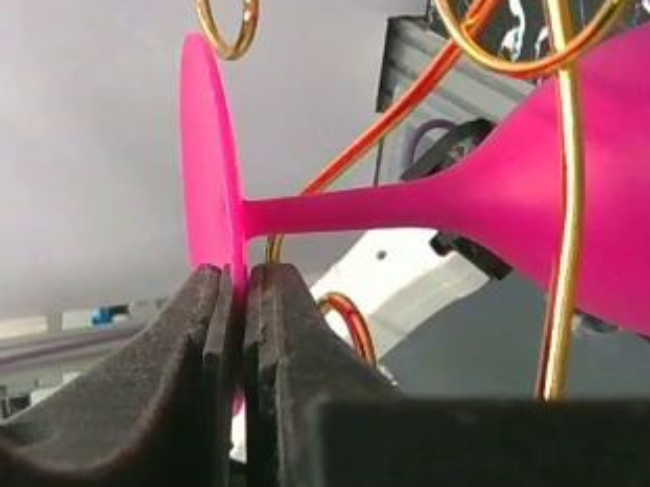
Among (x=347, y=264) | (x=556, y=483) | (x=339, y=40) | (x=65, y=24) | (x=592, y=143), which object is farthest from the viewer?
(x=339, y=40)

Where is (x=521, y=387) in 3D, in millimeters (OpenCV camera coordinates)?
(157, 115, 678)

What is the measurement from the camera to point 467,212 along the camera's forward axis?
0.562ft

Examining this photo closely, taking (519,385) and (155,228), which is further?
(155,228)

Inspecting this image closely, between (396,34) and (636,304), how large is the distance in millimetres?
642

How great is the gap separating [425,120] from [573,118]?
61.1 cm

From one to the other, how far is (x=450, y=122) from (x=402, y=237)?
252 millimetres

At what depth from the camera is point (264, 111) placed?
76.3cm

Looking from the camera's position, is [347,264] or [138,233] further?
[138,233]

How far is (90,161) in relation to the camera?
714 millimetres

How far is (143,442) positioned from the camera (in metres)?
0.068

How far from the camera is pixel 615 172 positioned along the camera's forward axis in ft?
0.532

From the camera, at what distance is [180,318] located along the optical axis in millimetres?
111

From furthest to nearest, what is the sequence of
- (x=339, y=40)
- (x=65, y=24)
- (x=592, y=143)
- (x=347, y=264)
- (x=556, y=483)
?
(x=339, y=40), (x=65, y=24), (x=347, y=264), (x=592, y=143), (x=556, y=483)

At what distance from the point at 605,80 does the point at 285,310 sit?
95 mm

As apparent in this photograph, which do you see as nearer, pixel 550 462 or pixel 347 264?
pixel 550 462

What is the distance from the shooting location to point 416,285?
489 mm

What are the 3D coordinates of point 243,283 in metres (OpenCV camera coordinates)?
(-0.013, 0.006, 0.135)

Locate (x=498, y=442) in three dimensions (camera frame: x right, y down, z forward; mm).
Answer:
(7, 8, 34)

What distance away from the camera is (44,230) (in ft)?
2.387

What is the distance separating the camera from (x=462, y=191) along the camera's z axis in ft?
0.560

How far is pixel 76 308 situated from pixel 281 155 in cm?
24.5

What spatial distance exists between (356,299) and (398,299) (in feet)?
0.086
